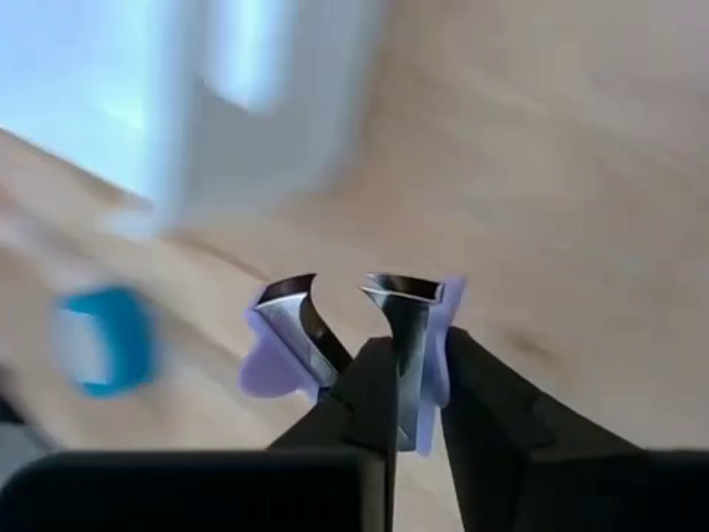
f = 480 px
Compute the depth of the surface at x=340, y=166 in camera coordinates. I need it in cm.
18 centimetres
Quick one: the surface at x=692, y=321 or the surface at x=22, y=370, which is farther out from the camera?
the surface at x=22, y=370
How much distance separates the camera from the surface at x=340, y=188 (cm)?
19 centimetres
What's the distance to the surface at x=440, y=213 from the camera position (cm)?
16 centimetres
Quick sanity check: the surface at x=681, y=294 more than 26 centimetres out from the camera? Yes or no?
no
What's the range from the camera to the surface at x=197, y=142 (cm)?
23 centimetres
how far apart the surface at x=681, y=294 and the surface at x=22, y=370
I need it in cm.
48 centimetres
